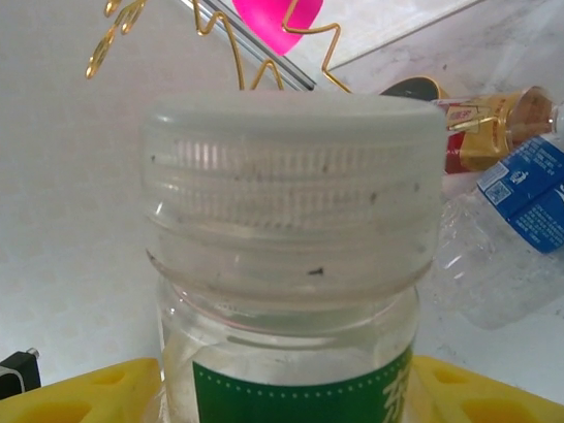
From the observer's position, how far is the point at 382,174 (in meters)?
0.065

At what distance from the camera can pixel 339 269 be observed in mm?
67

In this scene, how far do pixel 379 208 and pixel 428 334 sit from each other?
27.5 centimetres

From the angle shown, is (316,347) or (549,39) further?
(549,39)

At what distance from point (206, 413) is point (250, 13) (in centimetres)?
47.0

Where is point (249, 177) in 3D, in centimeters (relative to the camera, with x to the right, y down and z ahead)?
(-0.5, -0.5, 6.3)

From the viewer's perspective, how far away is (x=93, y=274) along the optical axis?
26.29 inches

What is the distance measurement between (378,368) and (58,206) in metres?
0.681

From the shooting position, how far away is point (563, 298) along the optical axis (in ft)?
0.810

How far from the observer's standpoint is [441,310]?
30.9cm

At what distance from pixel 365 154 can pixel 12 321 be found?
72.0 cm

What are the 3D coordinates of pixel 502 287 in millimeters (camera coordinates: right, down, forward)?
(152, 53, 281)

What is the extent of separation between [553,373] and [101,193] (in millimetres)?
647

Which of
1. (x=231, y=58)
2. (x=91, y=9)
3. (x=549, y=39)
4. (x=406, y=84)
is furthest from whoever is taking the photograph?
(x=231, y=58)

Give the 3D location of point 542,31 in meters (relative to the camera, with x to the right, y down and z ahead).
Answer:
(0.238, -0.165, 0.378)

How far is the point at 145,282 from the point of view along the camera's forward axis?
70.9 cm

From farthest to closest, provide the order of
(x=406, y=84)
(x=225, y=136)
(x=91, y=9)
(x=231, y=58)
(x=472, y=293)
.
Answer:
(x=231, y=58)
(x=91, y=9)
(x=406, y=84)
(x=472, y=293)
(x=225, y=136)

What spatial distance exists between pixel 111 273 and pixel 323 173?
2.283ft

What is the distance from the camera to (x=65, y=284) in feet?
2.123

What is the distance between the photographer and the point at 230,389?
7.0cm

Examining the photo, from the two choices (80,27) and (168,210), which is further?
(80,27)

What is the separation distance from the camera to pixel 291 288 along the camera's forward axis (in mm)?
67

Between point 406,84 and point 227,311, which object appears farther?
point 406,84
